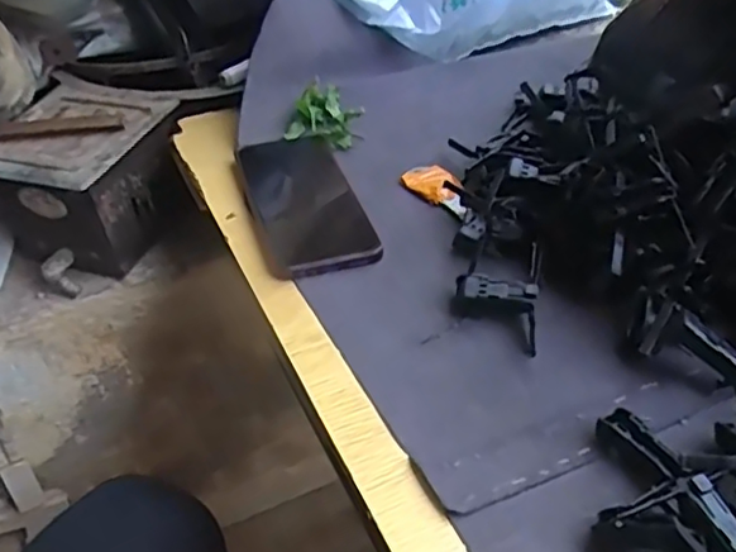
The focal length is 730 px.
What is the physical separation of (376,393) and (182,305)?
30.8 centimetres

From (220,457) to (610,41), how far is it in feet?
1.900

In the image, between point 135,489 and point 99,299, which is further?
point 99,299

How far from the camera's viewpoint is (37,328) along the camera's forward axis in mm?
626

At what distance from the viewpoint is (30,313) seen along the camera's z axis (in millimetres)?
621

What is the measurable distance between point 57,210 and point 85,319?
0.319 feet

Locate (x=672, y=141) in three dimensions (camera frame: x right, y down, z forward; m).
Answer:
(0.192, -0.085, 0.462)

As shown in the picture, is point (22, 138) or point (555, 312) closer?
point (555, 312)

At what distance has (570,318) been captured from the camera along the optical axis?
0.463 metres

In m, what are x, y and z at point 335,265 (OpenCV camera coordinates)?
(-0.022, -0.007, 0.497)

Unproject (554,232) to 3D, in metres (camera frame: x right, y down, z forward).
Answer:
(0.125, -0.029, 0.490)

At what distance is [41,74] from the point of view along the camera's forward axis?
67.8cm

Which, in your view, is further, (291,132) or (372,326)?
(291,132)

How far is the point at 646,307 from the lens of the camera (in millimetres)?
434

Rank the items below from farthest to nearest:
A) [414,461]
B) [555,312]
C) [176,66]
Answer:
1. [176,66]
2. [555,312]
3. [414,461]

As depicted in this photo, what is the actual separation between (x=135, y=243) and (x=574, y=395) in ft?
1.350

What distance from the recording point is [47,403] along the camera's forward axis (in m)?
0.679

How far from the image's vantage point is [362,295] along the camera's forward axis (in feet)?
1.583

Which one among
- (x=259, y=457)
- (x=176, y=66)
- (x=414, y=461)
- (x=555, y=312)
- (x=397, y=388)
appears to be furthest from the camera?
(x=259, y=457)

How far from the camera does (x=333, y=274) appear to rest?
0.496 m

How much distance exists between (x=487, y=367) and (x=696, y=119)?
0.199 metres

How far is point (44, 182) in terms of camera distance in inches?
22.68

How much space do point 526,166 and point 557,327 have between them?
0.443 ft
